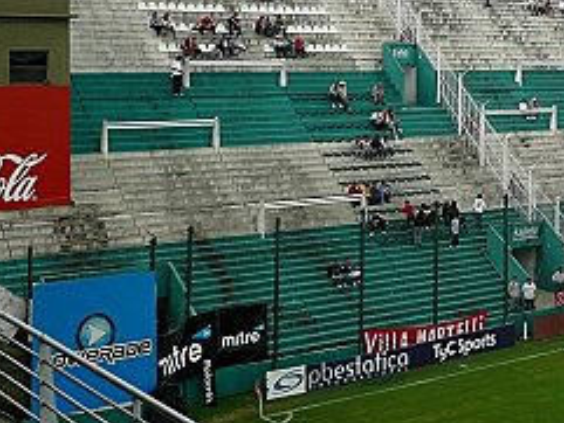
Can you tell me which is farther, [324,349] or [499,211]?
[499,211]

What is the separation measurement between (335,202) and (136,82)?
8000mm

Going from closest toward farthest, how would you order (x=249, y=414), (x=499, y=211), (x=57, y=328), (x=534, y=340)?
(x=57, y=328)
(x=249, y=414)
(x=534, y=340)
(x=499, y=211)

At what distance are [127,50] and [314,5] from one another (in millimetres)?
10152

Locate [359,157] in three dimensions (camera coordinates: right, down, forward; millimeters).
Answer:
(2586, -1803, 41145)

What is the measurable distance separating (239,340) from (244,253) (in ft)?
22.5

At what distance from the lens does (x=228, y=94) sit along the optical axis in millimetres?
42141

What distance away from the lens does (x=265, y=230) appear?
3590 cm

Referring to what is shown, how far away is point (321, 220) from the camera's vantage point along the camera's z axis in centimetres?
3767

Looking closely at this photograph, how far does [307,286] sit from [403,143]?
10175 mm

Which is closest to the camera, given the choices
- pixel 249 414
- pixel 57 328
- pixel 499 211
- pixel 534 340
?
pixel 57 328

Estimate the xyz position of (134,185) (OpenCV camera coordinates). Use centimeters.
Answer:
(-419, -77, 3605)

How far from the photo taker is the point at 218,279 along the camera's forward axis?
33157 millimetres

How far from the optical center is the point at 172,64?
42.8m

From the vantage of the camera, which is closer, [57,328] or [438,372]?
[57,328]

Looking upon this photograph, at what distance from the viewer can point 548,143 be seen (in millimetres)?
46263

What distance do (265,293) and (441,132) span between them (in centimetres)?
1365

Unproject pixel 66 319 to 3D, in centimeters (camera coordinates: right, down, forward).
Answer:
(-377, 188, 2265)

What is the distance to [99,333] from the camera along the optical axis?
23080 millimetres

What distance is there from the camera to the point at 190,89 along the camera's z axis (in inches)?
1639

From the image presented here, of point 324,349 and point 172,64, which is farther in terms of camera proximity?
point 172,64

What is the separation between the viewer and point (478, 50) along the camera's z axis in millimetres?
51639

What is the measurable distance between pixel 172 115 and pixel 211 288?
886 centimetres
